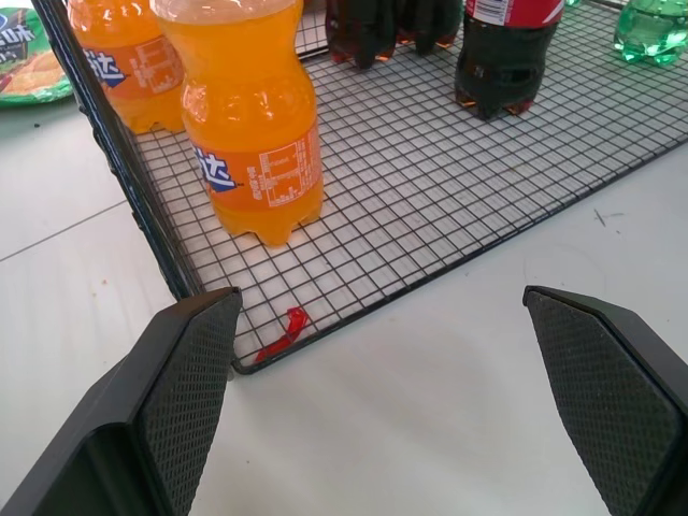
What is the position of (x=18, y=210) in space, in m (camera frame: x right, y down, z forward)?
(-0.207, -0.032, 0.266)

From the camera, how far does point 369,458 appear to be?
0.163 meters

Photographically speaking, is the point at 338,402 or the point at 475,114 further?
the point at 475,114

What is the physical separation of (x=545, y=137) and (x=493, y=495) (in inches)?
9.20

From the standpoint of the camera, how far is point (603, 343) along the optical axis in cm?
7.3

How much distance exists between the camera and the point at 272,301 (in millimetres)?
218

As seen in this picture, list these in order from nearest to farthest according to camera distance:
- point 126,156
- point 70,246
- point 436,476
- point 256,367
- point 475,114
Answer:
1. point 126,156
2. point 436,476
3. point 256,367
4. point 70,246
5. point 475,114

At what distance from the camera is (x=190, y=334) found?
0.074 m

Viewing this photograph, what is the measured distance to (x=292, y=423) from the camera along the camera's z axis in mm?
174

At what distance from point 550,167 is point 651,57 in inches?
6.96

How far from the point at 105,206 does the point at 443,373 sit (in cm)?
22.3

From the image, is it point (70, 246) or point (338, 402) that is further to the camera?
point (70, 246)

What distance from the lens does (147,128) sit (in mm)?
308

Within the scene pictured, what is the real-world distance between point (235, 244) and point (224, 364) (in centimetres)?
15.8

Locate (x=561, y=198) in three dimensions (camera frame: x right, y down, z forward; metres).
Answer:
(0.128, -0.037, 0.248)

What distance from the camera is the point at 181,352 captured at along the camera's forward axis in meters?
0.070

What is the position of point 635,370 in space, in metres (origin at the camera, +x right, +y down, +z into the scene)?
(0.045, 0.017, 0.065)

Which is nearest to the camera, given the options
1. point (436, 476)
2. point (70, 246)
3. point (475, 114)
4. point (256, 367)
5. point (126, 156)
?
point (126, 156)

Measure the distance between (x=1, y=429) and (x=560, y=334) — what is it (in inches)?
8.71

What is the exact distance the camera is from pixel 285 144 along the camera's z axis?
0.192m

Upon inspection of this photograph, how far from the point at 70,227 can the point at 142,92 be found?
0.334 ft

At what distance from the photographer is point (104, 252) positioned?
241mm
